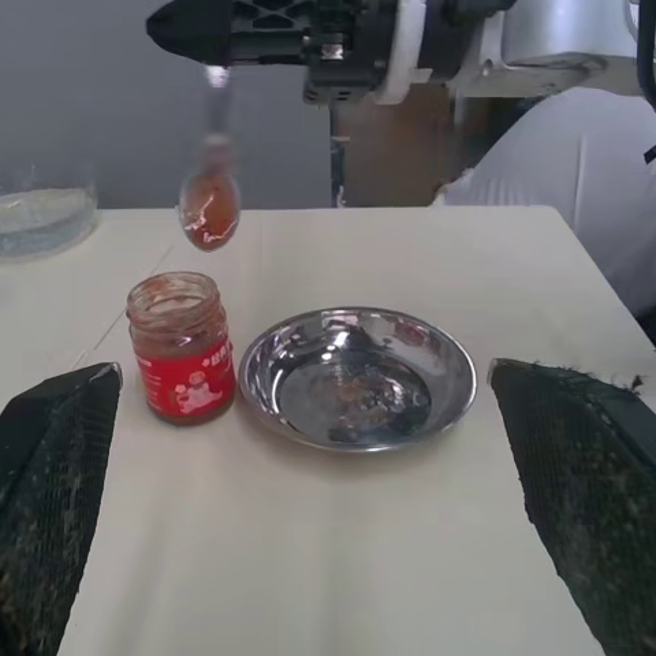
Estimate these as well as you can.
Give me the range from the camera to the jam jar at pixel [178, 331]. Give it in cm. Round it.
30cm.

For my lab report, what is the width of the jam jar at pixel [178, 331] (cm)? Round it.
5cm.

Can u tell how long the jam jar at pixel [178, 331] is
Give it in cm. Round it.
9cm.

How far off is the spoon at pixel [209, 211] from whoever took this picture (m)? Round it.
0.24m.

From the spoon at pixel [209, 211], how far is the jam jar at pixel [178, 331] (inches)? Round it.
3in.

